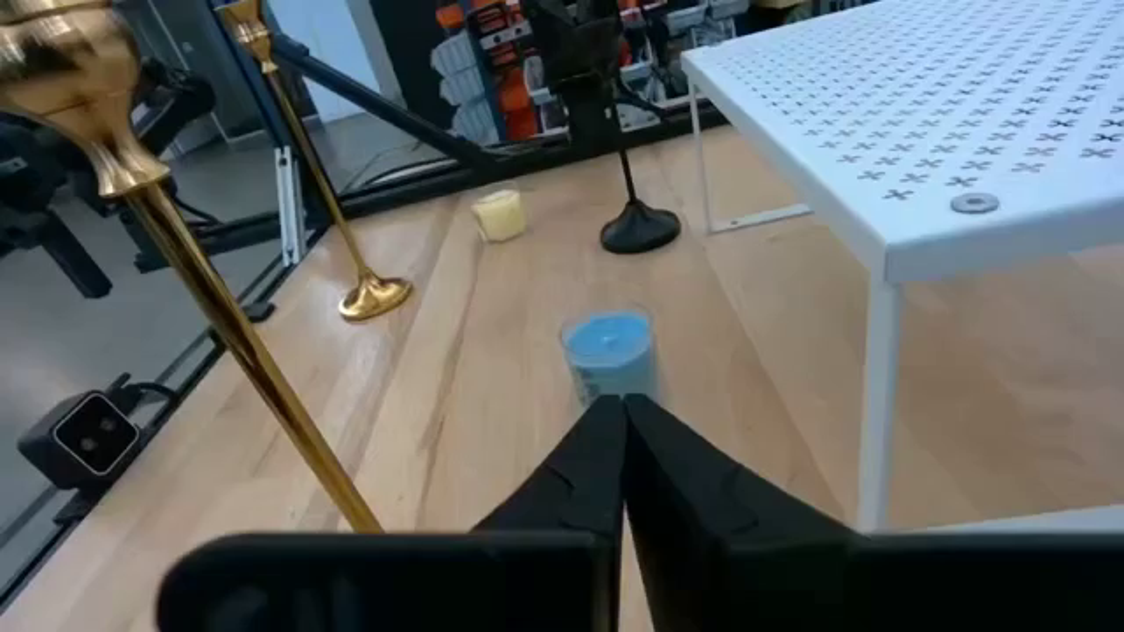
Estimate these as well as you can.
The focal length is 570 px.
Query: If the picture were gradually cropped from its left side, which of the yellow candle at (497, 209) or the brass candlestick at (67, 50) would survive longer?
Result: the yellow candle
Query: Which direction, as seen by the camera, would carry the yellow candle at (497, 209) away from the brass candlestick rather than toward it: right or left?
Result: right
